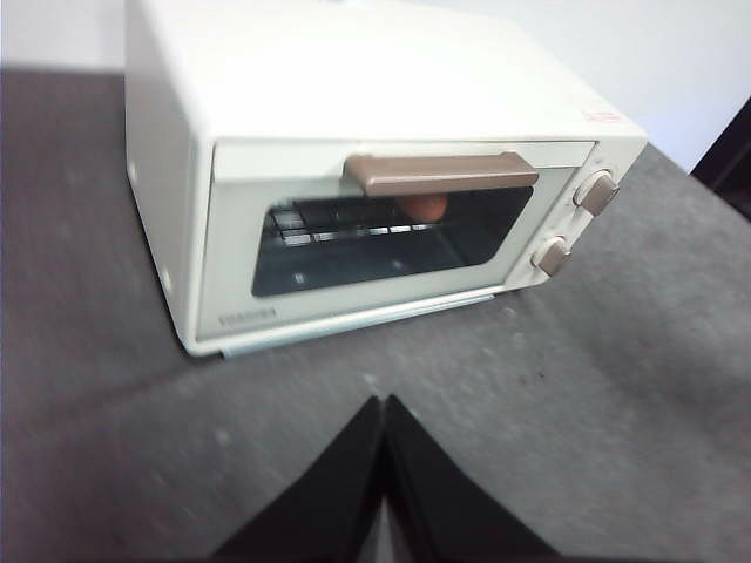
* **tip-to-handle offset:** right: 11mm; up: 22mm; forward: 200mm
